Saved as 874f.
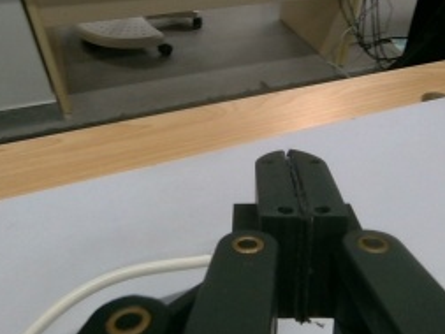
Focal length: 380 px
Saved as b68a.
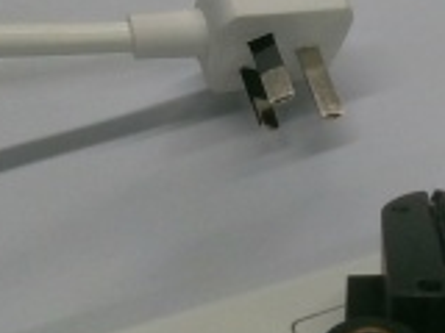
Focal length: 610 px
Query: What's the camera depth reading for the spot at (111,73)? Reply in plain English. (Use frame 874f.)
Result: The camera depth at the spot at (111,73) is 1.61 metres.
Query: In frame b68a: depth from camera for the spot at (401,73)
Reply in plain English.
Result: The spot at (401,73) is at a depth of 0.18 metres.
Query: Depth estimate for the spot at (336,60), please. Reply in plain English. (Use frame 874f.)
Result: The range from the camera to the spot at (336,60) is 1.70 metres.
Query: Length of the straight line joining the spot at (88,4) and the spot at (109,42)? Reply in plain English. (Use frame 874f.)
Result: The estimated distance from the spot at (109,42) to the spot at (88,4) is 0.44 metres.
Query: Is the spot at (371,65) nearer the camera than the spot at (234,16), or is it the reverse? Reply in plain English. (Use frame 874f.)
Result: Of the spot at (234,16) and the spot at (371,65), the one nearer the lens is the spot at (371,65).
